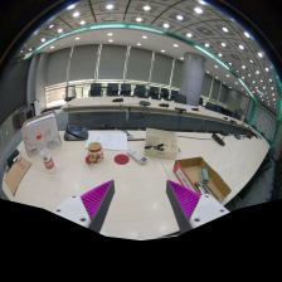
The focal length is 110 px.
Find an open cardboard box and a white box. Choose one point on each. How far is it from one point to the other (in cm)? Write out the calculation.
Open cardboard box: at (201, 179), depth ≈ 54.4 cm
White box: at (161, 140), depth ≈ 74.0 cm
Difference in the image plane ≈ 31.5 cm
Depth difference = 74.0 - 54.4 = 19.6 cm
Total distance = √(difference in the image plane² + depth difference²) = √(31.5² + 19.6²) = 37.1 cm
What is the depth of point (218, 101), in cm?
715.0
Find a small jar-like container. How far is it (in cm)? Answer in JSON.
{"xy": [95, 153], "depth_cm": 53.9}
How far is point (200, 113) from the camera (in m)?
2.250
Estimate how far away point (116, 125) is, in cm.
224.4
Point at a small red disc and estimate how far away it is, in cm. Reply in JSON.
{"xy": [121, 159], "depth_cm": 63.7}
